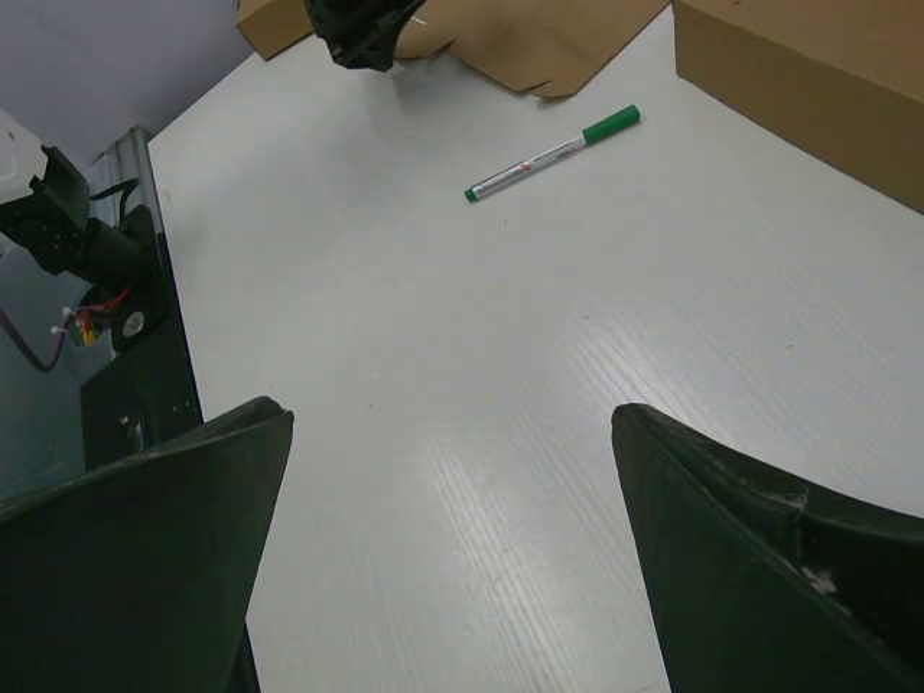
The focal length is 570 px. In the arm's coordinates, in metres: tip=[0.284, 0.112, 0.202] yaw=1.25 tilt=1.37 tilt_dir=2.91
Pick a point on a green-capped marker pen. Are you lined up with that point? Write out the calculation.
Green-capped marker pen: at (627, 116)
Going straight down, the gripper lands at: (602, 529)
Offset right in the image ≈ 0.053 m
Offset up in the image ≈ 0.283 m
Image right, in the arm's axes = (cos(yaw), sin(yaw)) = (cos(1.25), sin(1.25)) = (0.315, 0.949)
Image up, in the arm's axes = (-sin(yaw), cos(yaw)) = (-0.949, 0.315)
Move = offset right · image right + offset up · image up = 0.053 · (0.315, 0.949) + 0.283 · (-0.949, 0.315) = (-0.252, 0.139) m
Goal = tip + move = (0.284, 0.112) + (-0.252, 0.139) = (0.032, 0.251) m
Distance to move = √((-0.252)² + 0.139²) = 0.288 m
Lined up (within 0.02 m)? 0.288 ≥ 0.02, so no
